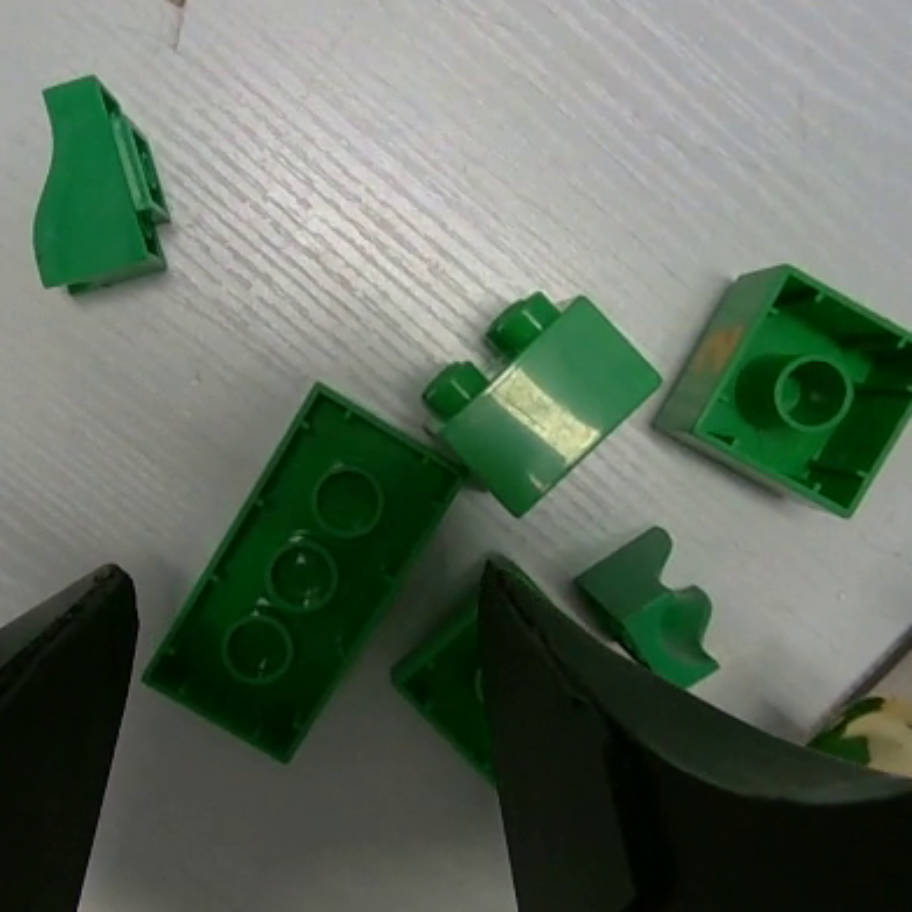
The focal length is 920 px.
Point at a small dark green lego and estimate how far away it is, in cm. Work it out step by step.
Pixel: (101, 206)
Endpoints: (95, 285), (112, 97)
Span in the image = sqrt((112 - 95)**2 + (285 - 97)**2) = 189 px
True span ~ 3.4 cm
Distance from the camera = focal length * true span / span in the image = 920 * 3.4 / 189 = 16.6 cm
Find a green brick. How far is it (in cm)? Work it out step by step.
Pixel: (351, 497)
Endpoints: (218, 723), (392, 428)
Span in the image = sqrt((392 - 218)**2 + (723 - 428)**2) = 342 px
True span ~ 6.2 cm
Distance from the camera = focal length * true span / span in the image = 920 * 6.2 / 342 = 16.7 cm
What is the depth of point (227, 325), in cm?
17.1
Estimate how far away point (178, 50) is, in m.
0.165
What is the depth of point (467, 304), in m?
0.171
